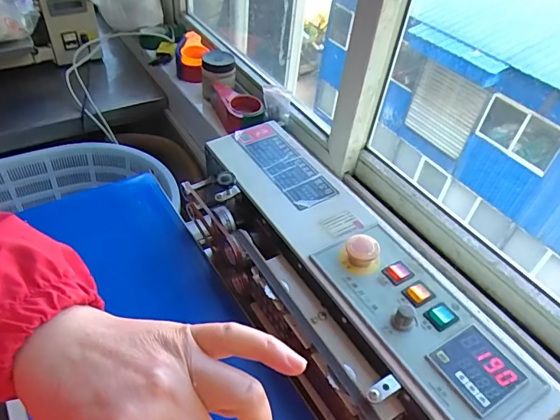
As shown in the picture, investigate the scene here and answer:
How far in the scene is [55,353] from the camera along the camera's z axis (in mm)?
222

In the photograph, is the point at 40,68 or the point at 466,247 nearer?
the point at 466,247

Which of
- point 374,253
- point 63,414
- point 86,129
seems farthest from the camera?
point 86,129

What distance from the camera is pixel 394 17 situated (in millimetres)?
685

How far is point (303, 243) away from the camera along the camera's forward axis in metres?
0.555

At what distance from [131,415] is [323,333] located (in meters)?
0.335

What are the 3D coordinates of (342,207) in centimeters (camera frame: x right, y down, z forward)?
(8.6, -0.4, 60.6)

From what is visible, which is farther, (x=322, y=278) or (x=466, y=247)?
(x=466, y=247)

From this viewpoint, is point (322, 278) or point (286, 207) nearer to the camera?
point (322, 278)

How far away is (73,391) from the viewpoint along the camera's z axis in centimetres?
20.0

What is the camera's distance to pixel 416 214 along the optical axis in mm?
823

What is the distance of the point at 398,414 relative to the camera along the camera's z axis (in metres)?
0.449

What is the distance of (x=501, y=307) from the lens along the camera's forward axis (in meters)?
0.715

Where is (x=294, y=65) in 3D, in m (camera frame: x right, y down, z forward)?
(0.068, -0.689, 2.082)

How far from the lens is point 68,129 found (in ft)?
3.950

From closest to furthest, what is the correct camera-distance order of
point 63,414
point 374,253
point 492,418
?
point 63,414
point 492,418
point 374,253

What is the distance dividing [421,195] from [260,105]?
43.9 cm

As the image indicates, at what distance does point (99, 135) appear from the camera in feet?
4.067

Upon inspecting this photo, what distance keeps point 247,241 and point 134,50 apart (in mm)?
1144

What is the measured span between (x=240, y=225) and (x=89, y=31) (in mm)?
1060

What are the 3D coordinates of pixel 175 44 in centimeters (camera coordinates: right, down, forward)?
(-32.3, -51.1, 133.4)

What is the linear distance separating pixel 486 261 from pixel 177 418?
25.33 inches

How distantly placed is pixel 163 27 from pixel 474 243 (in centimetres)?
112.8
